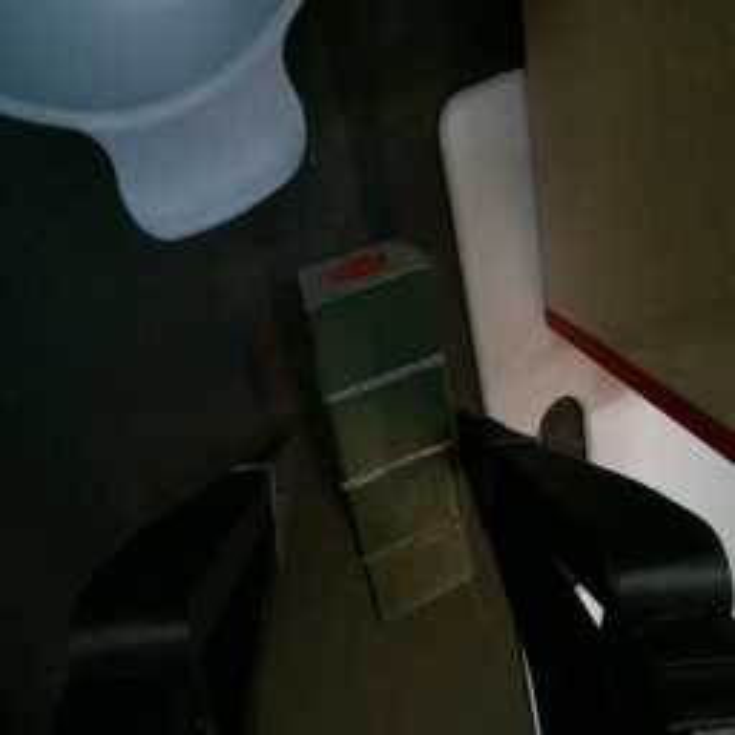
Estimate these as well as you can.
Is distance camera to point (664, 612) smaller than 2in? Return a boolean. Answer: false
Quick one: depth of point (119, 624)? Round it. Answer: Close to 7cm.
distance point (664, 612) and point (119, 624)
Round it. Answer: About 9cm apart.
